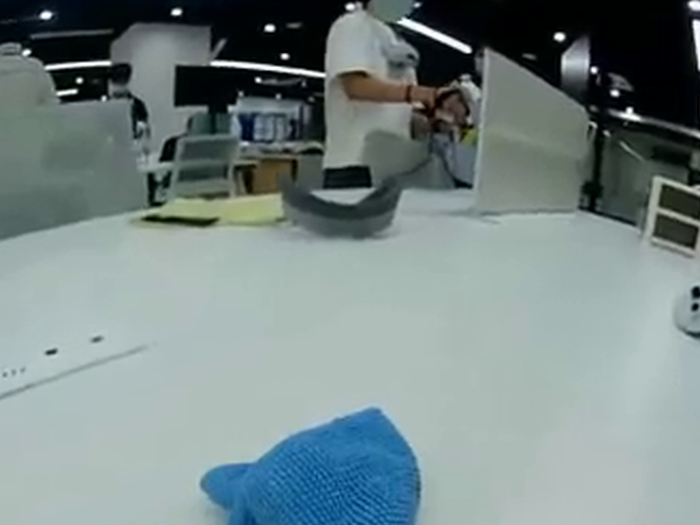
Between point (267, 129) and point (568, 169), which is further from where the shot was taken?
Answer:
In this photo, of point (568, 169) and point (267, 129), the more distant one is point (267, 129).
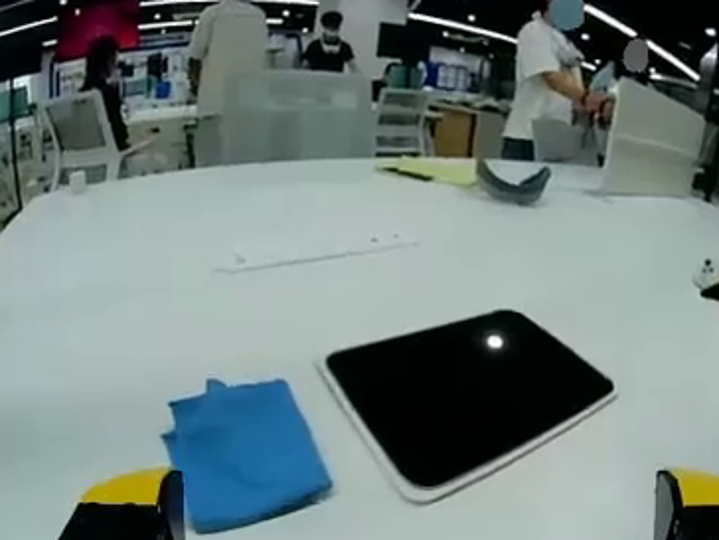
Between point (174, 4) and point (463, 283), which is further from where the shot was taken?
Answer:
In this photo, of point (463, 283) and point (174, 4), the more distant one is point (174, 4).
